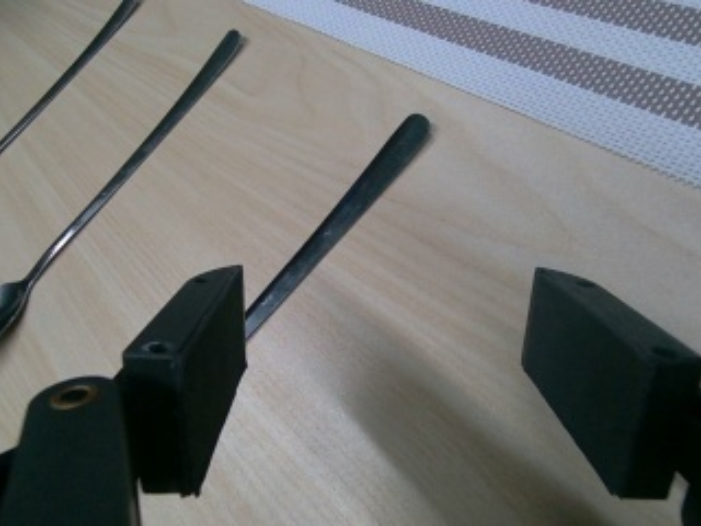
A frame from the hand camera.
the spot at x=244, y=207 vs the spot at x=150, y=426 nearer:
the spot at x=150, y=426
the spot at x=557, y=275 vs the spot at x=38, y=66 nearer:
the spot at x=557, y=275
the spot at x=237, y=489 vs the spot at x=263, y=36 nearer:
the spot at x=237, y=489
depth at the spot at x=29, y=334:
177mm
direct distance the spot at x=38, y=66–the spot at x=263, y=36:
147mm
